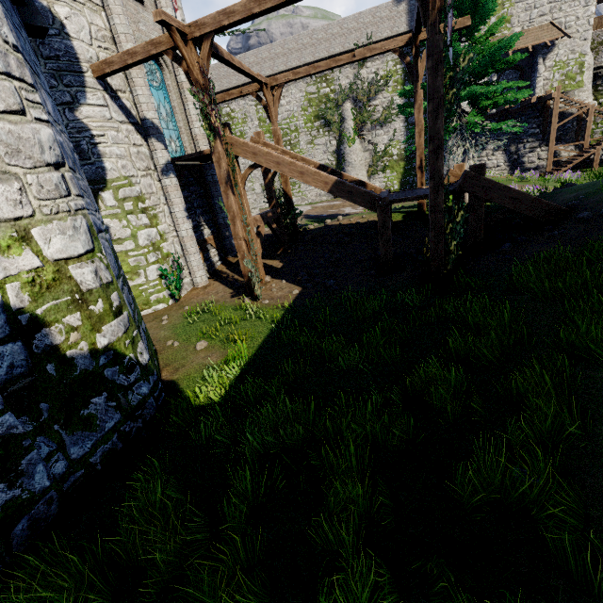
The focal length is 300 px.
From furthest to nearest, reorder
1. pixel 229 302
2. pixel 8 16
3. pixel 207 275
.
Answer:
pixel 207 275 > pixel 229 302 > pixel 8 16

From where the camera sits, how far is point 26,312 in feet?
12.7

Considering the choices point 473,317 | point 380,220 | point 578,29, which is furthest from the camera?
point 578,29

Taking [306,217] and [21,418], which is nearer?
[21,418]

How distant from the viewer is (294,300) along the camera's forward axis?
9953 mm

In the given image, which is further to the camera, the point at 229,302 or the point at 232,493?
the point at 229,302

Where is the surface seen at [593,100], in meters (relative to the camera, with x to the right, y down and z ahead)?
(25.21, -17.39, 26.06)

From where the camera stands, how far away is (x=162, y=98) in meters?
12.2

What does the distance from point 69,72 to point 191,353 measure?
29.5 feet

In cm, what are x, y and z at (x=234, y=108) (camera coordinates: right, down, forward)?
(-778, -2225, 3481)

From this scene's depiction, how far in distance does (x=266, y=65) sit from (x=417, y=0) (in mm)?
31675

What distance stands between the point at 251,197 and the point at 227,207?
1413cm

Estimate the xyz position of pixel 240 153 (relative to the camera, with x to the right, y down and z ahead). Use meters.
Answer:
(-2.08, -5.08, 10.33)

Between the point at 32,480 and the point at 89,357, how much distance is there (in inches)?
63.6

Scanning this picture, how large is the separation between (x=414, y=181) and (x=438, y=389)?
108ft

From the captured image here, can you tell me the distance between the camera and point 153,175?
11289mm

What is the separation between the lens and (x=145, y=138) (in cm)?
1104

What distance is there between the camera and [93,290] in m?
4.71

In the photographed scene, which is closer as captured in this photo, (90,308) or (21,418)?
(21,418)

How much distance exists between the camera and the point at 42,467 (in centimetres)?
394

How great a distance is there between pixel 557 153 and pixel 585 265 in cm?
2834

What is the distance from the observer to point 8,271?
3701 mm

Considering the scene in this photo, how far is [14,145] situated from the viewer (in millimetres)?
3832
